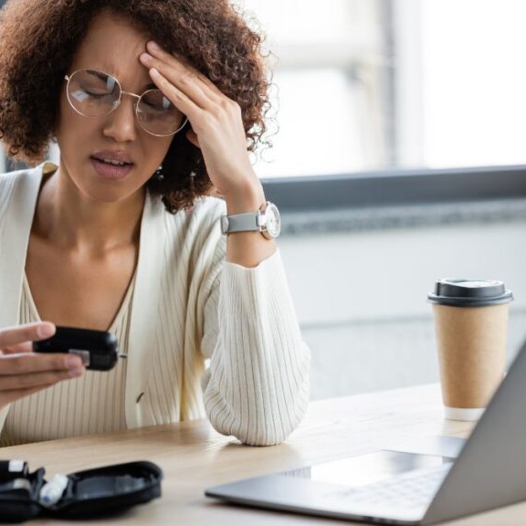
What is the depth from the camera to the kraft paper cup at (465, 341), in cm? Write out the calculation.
Opposite edges: (470, 280), (470, 421)
Real span parallel to the image plane ≈ 18.6 cm
Span in pixels = 421 - 280 = 141 px
Focal length ≈ 1120 px
Depth = focal length × real span / span in pixels = 1120 × 18.6 / 141 = 147.7 cm
